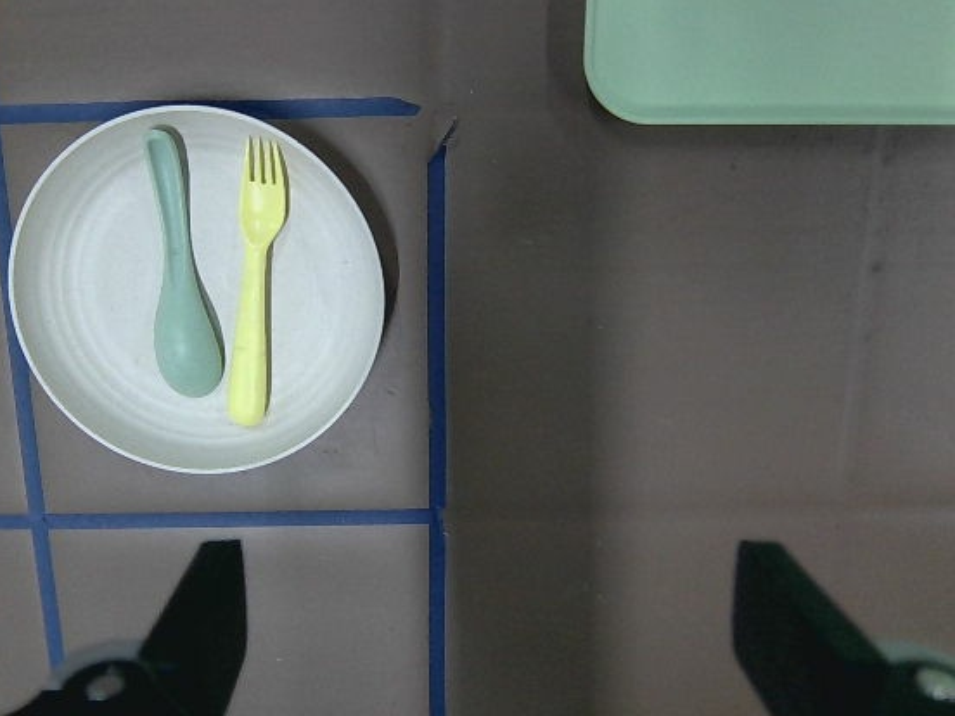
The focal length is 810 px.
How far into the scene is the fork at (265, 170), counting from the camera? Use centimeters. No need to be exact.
43 centimeters.
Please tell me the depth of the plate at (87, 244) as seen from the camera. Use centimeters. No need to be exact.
45 centimeters.
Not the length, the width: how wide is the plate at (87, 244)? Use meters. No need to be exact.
0.20 meters.
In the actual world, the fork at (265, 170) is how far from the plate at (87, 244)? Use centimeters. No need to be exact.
11 centimeters.
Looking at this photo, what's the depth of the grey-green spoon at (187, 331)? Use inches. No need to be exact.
18 inches.
